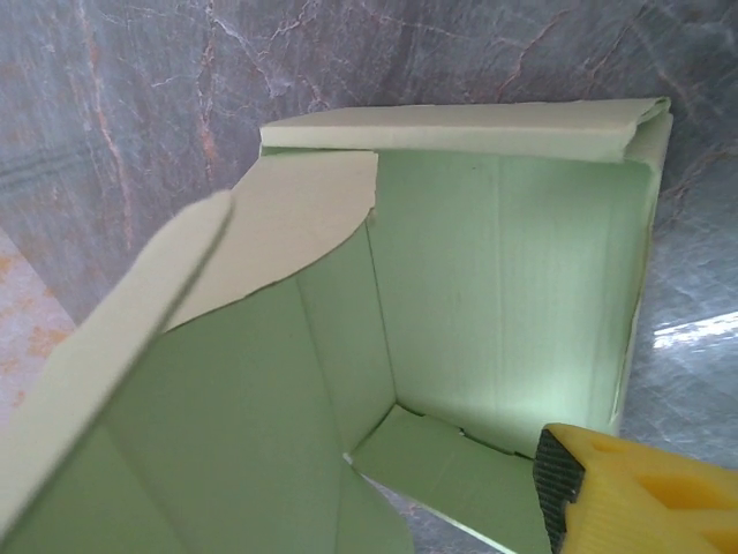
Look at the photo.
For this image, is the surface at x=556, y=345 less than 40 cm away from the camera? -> yes
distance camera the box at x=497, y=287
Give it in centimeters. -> The box at x=497, y=287 sits about 15.7 cm away.
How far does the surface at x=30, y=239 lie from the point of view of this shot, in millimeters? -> 559 mm.
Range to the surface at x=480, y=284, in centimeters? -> The camera is 16.0 cm from the surface at x=480, y=284.
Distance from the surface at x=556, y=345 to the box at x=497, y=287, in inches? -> Straight line: 1.1 in.
